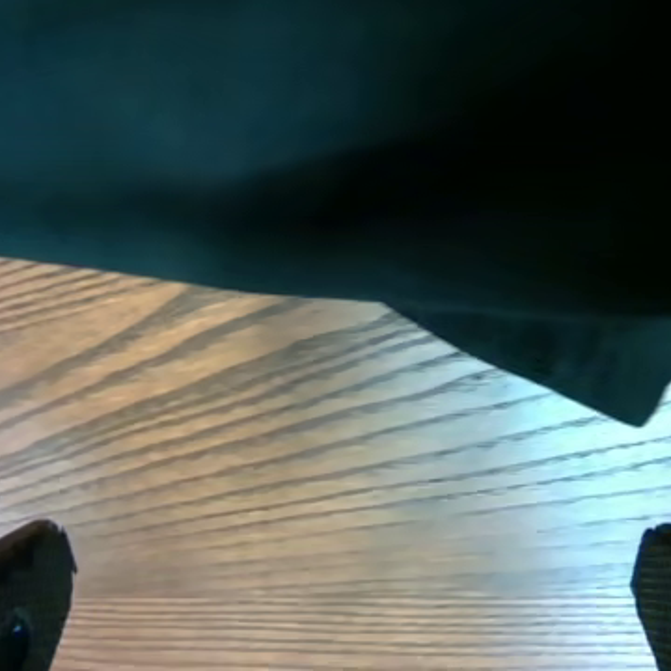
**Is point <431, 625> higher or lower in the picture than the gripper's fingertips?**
In the picture, point <431, 625> appears lower than the gripper's fingertips.

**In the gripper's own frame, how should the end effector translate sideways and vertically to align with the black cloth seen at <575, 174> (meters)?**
The in-plane displacement from the gripper axis to the black cloth seen at <575, 174> amounts to 0.042 meters to the right and 0.051 meters up.

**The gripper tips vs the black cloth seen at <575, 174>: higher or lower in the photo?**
The gripper tips are lower in the photo.

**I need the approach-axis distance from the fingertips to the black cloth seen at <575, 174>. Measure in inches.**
Depth-wise, along the approach, the black cloth seen at <575, 174> lies in front of the fingers by 1.8 inches.

